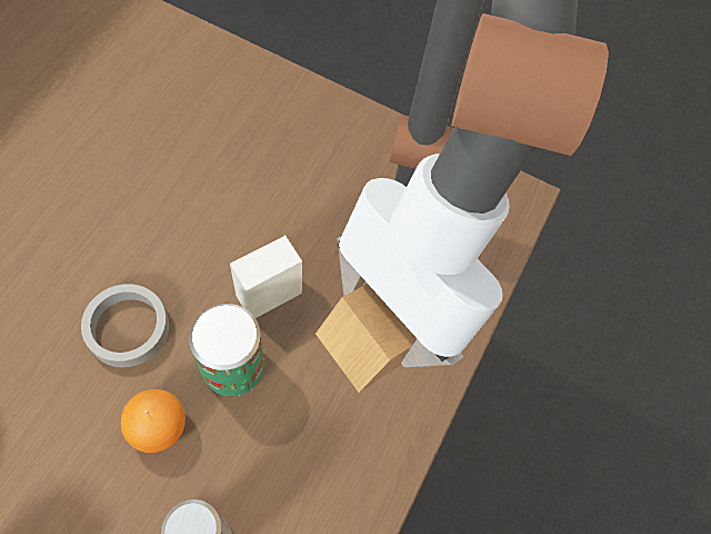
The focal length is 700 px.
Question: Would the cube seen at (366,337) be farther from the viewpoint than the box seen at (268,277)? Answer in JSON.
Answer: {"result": false}

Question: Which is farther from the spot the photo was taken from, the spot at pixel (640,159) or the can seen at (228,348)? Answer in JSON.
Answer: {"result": "spot at pixel (640,159)"}

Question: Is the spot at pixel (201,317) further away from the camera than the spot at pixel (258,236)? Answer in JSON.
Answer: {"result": false}

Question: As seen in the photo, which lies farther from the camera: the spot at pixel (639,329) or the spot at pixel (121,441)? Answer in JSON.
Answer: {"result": "spot at pixel (639,329)"}

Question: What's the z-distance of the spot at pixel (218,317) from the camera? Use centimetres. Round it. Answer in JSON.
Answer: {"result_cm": 74}

